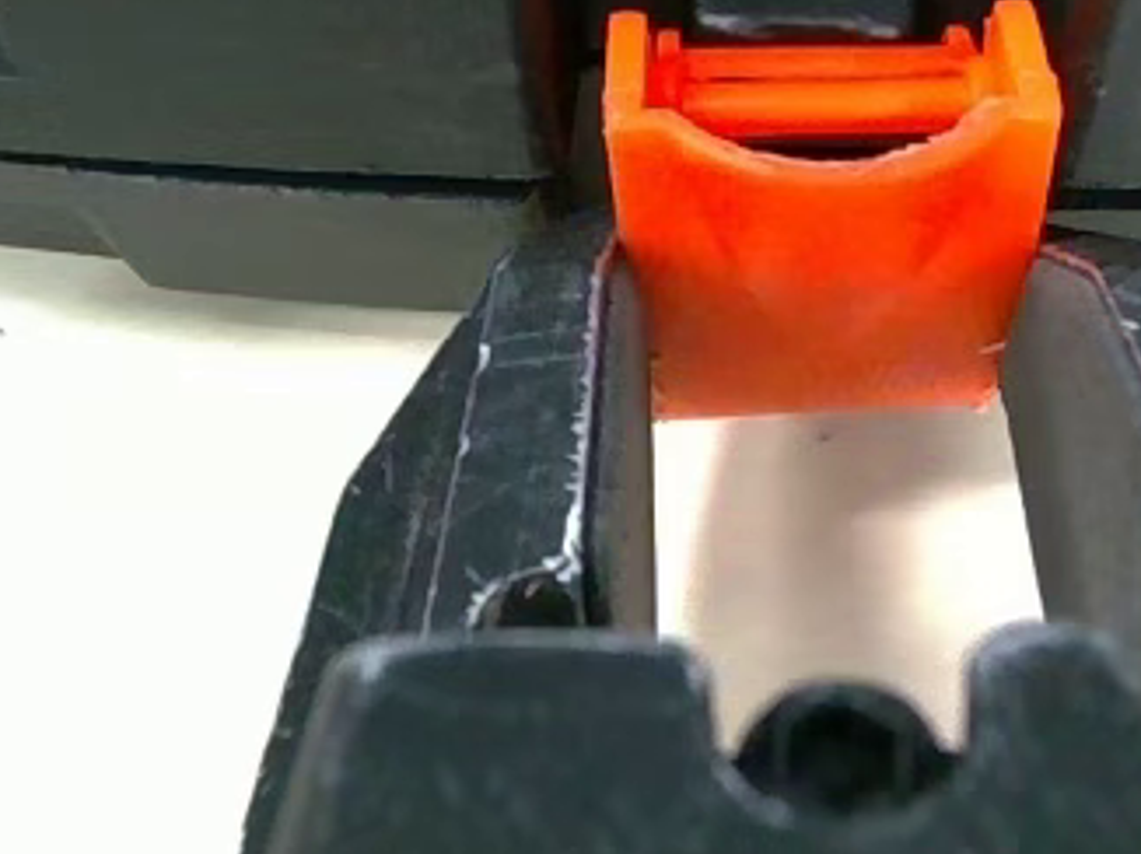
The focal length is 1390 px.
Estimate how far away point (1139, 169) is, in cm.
9.3
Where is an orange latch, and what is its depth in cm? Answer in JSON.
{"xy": [813, 285], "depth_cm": 9.0}
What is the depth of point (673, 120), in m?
0.081
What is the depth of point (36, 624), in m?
0.113
